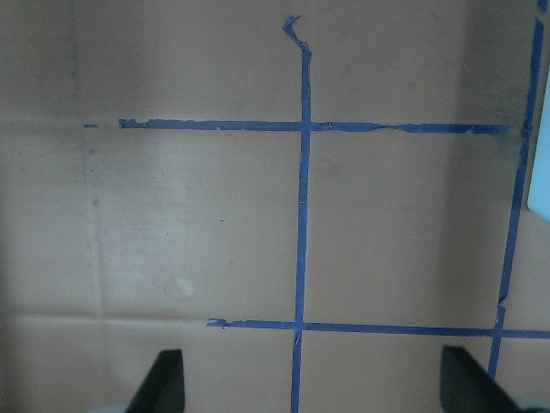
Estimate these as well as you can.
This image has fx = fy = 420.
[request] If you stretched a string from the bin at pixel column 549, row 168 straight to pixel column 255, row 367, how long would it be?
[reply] 40.5cm
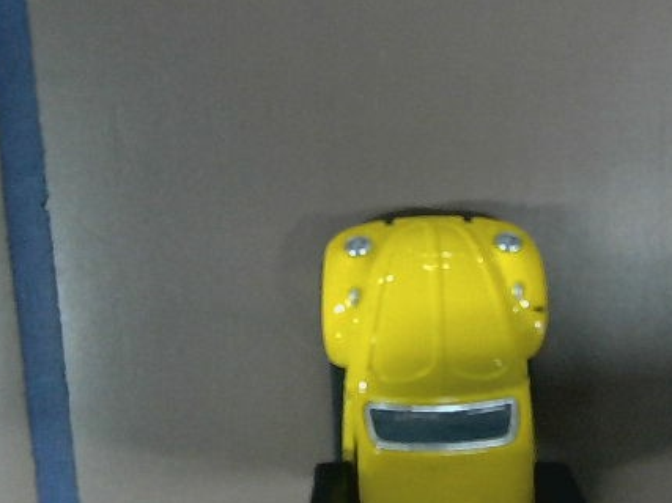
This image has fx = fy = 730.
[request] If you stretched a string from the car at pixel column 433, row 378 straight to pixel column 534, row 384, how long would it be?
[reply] 4.6cm
